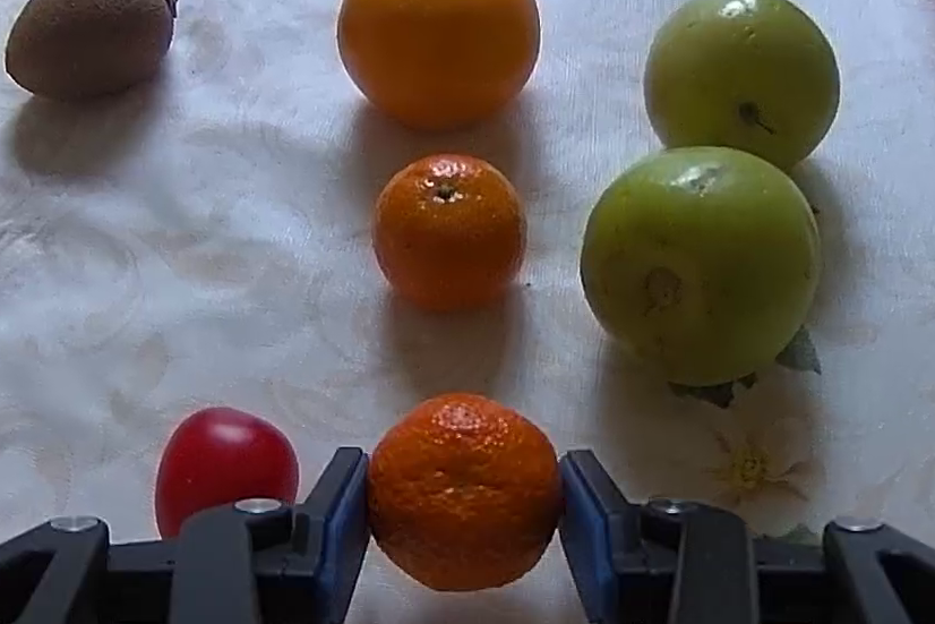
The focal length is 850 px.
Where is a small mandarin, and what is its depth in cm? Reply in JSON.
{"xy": [463, 492], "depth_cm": 11.8}
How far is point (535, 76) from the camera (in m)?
0.255
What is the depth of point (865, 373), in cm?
18.1
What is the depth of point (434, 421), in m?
0.126
